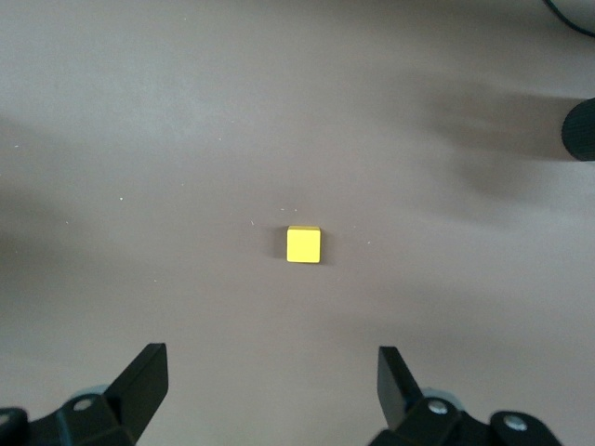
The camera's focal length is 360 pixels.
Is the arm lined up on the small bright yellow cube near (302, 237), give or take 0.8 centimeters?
nope
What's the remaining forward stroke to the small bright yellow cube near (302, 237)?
37.7 centimeters
